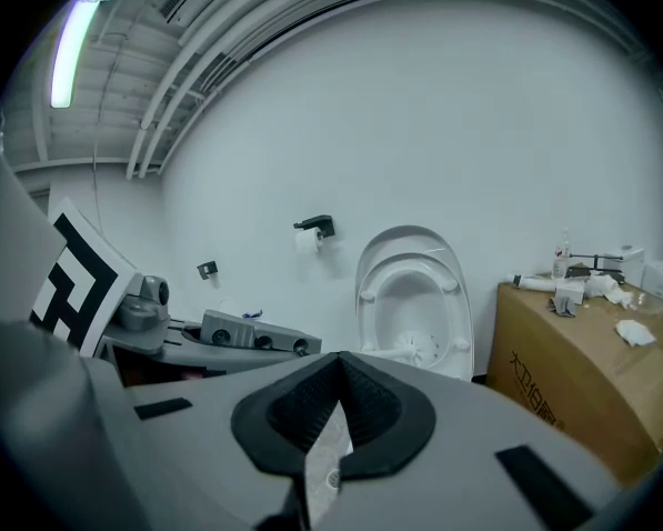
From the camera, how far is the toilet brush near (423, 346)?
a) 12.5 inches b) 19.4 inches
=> b)
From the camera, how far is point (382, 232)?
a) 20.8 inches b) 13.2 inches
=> a)
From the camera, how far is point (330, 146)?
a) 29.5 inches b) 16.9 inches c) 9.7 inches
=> a)
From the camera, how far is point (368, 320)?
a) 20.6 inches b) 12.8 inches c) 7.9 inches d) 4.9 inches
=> a)
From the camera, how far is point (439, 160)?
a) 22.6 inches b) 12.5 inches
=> a)
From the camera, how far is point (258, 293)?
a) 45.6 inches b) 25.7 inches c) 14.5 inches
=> a)
